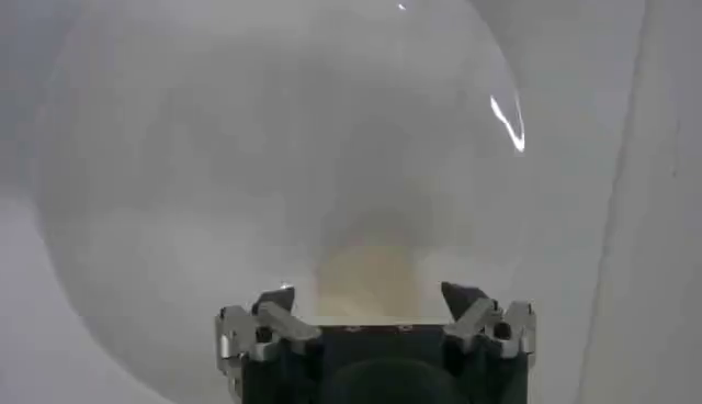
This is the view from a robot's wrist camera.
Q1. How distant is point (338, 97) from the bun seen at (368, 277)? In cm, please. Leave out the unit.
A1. 12.6

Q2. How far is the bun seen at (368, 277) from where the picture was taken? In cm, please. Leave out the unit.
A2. 25.6

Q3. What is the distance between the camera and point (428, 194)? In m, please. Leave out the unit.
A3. 0.268

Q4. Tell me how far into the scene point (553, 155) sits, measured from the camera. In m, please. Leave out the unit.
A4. 0.307

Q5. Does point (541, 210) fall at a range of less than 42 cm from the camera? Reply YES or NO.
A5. YES

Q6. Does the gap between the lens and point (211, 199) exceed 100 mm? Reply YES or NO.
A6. YES

